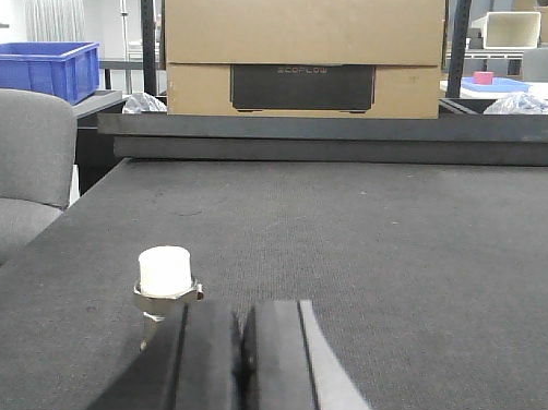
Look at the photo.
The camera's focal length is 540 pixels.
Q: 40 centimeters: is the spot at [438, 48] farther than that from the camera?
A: yes
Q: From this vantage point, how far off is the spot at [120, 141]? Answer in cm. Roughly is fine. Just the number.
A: 90
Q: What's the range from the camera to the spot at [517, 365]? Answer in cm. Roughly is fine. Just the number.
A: 39
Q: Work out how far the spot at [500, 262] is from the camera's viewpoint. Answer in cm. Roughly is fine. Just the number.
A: 54
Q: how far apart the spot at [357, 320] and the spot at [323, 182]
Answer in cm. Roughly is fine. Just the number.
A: 36
